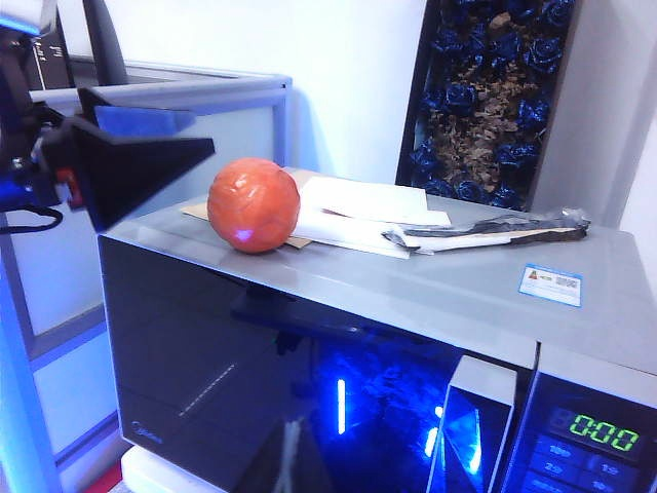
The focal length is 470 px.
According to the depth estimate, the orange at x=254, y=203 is 355 millimeters from the camera.
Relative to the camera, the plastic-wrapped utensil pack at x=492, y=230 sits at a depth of 455 millimeters.
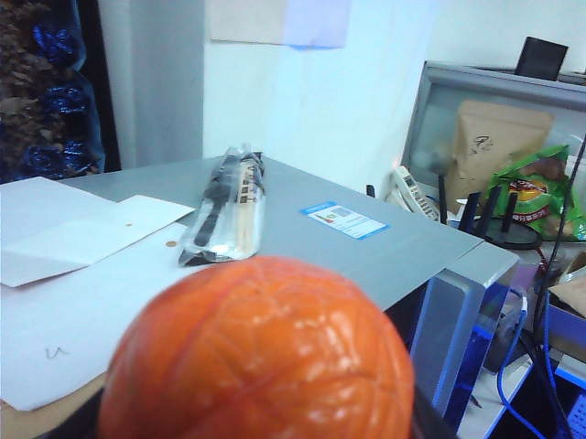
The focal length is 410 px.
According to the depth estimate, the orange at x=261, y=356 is 68 millimeters from the camera.
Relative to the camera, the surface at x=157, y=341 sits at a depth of 75 millimeters.
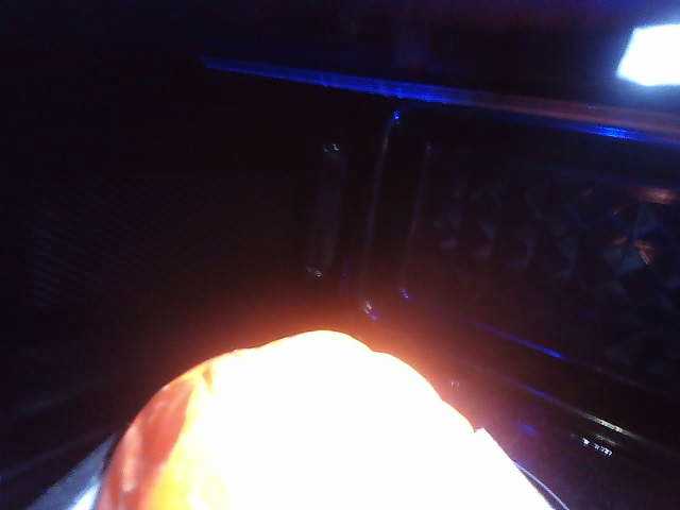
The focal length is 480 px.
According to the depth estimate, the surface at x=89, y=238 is 225 millimeters from the camera.
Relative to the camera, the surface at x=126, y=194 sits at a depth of 235 millimeters.
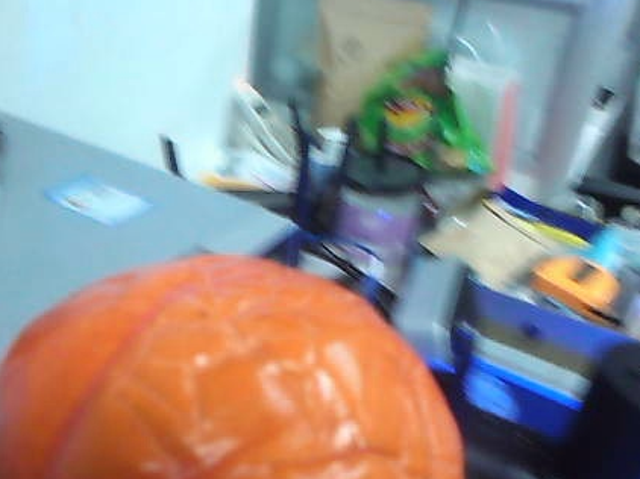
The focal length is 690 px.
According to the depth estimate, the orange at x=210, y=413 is 68 millimeters from the camera.
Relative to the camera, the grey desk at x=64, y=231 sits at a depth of 437 millimeters.
